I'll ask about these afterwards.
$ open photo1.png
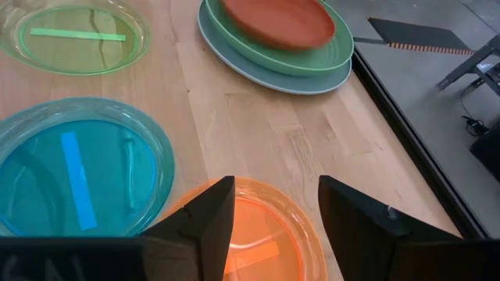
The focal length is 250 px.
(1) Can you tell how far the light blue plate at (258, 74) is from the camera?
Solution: It's about 0.34 metres away.
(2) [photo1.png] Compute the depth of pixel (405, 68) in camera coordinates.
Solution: That's 2.32 metres.
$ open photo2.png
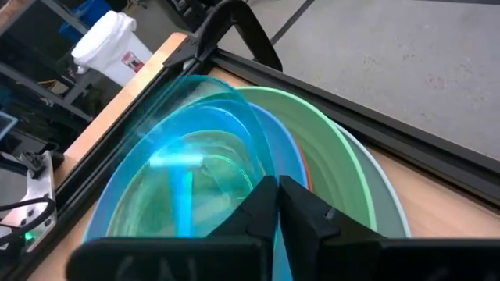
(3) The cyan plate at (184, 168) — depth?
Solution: Depth: 0.20 metres.
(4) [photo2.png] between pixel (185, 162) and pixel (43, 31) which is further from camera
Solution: My answer is pixel (43, 31).
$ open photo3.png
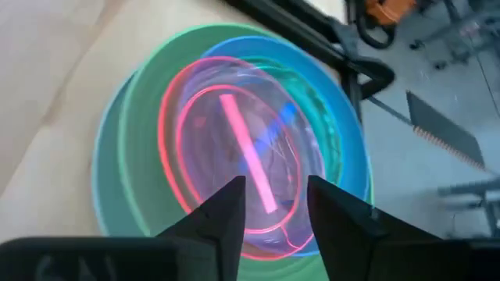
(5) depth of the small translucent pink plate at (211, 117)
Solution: It's about 0.18 metres away.
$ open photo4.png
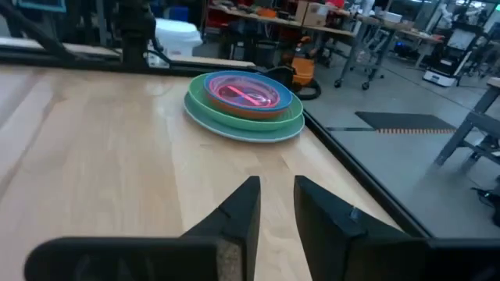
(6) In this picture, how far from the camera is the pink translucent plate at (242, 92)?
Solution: It's roughly 0.56 metres from the lens.
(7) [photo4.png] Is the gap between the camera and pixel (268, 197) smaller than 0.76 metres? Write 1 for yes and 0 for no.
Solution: 1
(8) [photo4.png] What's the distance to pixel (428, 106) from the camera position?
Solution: Close to 3.70 metres.
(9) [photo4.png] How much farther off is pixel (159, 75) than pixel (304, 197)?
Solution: 0.56 metres, approximately.
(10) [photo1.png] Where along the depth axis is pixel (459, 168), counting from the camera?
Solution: 1.79 metres from the camera.
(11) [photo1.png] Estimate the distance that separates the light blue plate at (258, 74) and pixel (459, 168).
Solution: Straight line: 2.09 metres.
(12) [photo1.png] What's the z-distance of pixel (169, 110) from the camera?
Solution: About 0.29 metres from the camera.
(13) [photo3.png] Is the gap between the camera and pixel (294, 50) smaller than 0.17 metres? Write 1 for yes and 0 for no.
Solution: 0
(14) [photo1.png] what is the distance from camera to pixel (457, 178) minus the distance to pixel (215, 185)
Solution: The gap is 1.62 metres.
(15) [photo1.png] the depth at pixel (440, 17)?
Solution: 3.24 metres, roughly.
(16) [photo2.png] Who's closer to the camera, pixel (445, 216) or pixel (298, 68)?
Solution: The closer one is pixel (445, 216).
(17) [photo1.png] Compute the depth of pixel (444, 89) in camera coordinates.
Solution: The camera is 2.33 metres from pixel (444, 89).
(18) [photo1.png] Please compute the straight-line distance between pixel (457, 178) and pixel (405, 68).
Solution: 1.11 metres
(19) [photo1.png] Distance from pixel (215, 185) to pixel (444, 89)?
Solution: Roughly 2.92 metres.
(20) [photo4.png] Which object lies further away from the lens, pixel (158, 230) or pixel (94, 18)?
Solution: pixel (94, 18)
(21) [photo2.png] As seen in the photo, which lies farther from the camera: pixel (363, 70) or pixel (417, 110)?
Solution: It's pixel (363, 70).
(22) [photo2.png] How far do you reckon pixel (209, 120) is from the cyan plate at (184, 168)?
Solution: Straight line: 0.04 metres.
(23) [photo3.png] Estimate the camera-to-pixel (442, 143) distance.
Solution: 2.47 metres.
